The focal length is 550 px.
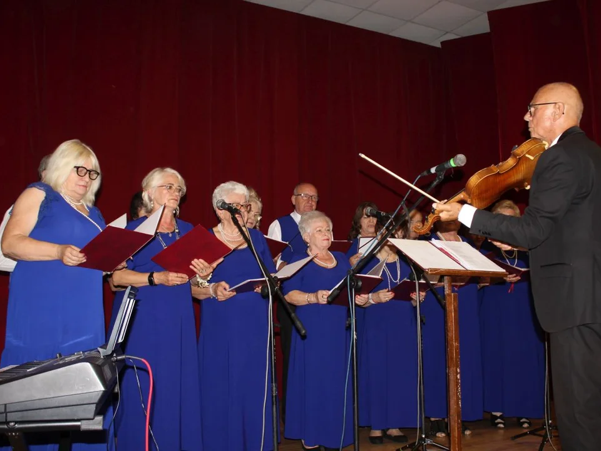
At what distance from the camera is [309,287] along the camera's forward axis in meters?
3.69

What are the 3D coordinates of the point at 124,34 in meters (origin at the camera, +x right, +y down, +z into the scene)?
(-1.54, -1.67, 4.84)

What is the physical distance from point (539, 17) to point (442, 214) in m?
4.19

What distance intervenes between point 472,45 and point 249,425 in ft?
17.3

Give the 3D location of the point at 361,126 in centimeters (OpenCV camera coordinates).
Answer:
(70, -114, 630)

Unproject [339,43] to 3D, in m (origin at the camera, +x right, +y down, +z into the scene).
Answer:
(0.43, -2.05, 6.20)

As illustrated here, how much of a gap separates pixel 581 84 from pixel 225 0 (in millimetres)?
3611

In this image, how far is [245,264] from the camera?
353 cm

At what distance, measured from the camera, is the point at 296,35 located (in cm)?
586

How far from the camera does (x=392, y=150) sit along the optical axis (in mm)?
6491

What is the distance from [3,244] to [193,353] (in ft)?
4.13

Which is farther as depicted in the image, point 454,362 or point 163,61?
point 163,61

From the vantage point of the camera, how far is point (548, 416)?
3.80 m

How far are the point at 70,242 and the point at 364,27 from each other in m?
4.82

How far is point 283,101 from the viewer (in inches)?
225

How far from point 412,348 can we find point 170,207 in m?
2.11

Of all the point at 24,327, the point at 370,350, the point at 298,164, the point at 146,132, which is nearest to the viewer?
the point at 24,327

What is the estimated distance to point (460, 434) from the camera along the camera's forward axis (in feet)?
8.17

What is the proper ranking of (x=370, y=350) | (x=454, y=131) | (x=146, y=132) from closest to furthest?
1. (x=370, y=350)
2. (x=146, y=132)
3. (x=454, y=131)

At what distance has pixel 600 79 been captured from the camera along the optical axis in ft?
17.1

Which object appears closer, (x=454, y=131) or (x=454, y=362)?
(x=454, y=362)

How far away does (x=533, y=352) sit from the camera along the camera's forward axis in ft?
15.0

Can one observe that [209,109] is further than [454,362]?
Yes
